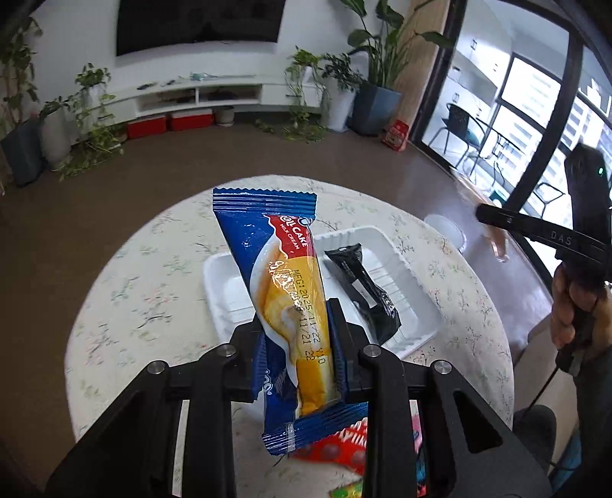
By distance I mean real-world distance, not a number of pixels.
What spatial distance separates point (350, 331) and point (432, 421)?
50 mm

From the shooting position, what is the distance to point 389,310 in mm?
295

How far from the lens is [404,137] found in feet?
6.654

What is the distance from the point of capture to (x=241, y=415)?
198 millimetres

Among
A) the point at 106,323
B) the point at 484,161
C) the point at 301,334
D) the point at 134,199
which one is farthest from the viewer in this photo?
the point at 484,161

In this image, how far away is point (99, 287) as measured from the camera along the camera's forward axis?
0.847 feet

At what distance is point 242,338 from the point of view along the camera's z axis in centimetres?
8.6

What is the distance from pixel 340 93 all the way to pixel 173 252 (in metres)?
2.080

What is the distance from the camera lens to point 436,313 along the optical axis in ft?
1.029

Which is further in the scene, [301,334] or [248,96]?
[248,96]

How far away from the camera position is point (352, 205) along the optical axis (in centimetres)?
48.6

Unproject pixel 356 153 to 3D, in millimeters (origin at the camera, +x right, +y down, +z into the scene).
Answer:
(487, -781, 1852)

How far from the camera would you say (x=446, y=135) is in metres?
2.199

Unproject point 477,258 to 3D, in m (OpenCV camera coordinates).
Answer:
(1.229, 0.082, 1.285)

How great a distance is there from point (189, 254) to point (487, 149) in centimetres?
314.4

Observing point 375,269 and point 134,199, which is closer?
point 375,269

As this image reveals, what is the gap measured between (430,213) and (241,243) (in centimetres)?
169.2
